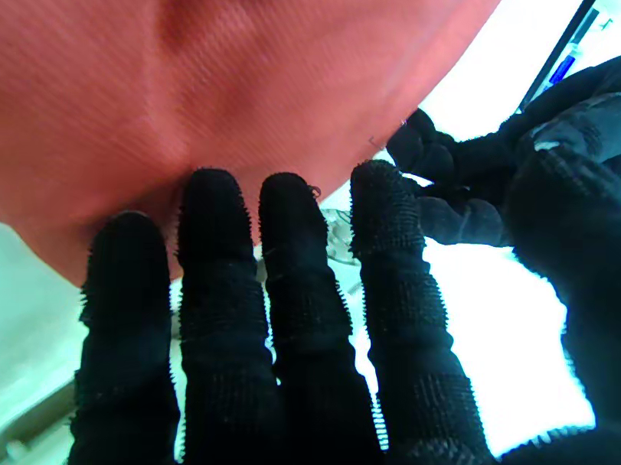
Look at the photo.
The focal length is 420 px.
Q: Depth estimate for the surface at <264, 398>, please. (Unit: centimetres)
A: ~8.8 cm.
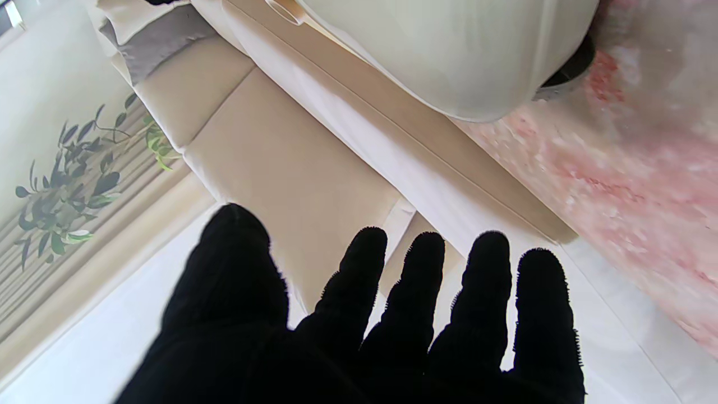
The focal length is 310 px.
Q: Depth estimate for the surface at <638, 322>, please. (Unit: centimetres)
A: ~40.1 cm.
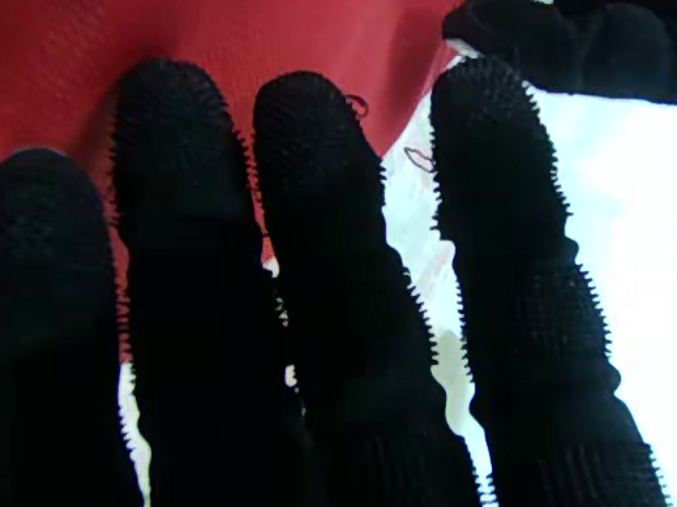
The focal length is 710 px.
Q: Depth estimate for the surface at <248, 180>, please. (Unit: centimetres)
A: ~10.4 cm.
